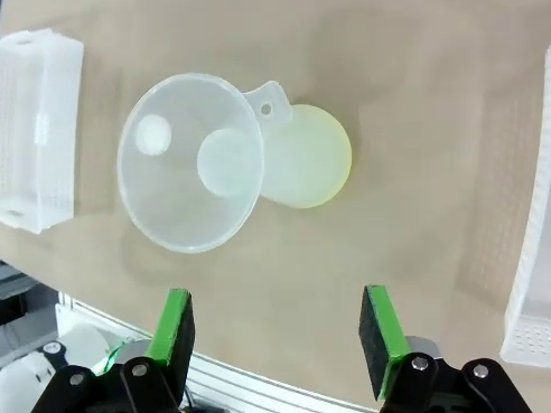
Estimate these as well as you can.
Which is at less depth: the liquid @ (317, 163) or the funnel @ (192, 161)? The funnel.
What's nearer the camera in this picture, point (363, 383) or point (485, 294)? Point (485, 294).
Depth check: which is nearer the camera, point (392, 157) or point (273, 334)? Point (392, 157).
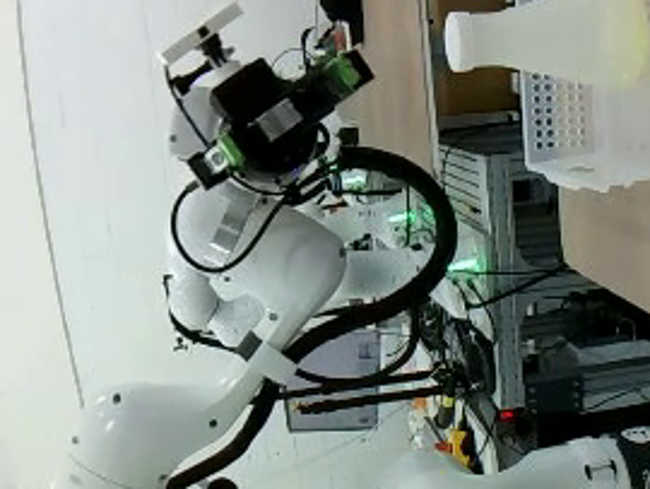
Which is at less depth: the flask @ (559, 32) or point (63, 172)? The flask @ (559, 32).
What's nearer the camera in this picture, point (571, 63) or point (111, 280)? Point (571, 63).
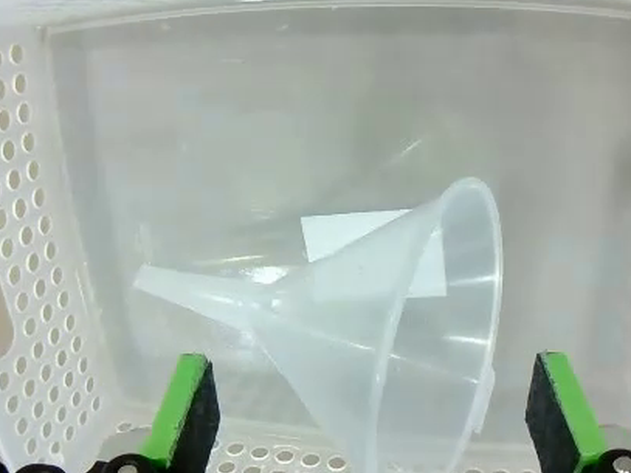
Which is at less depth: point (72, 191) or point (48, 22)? Point (48, 22).
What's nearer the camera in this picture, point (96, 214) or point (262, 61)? Point (262, 61).
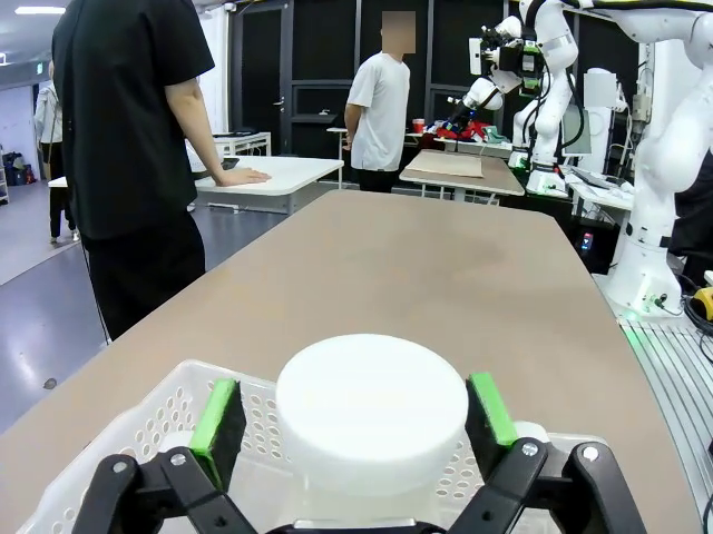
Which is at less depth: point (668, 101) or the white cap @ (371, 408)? The white cap @ (371, 408).
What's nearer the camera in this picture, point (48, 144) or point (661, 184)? Point (661, 184).
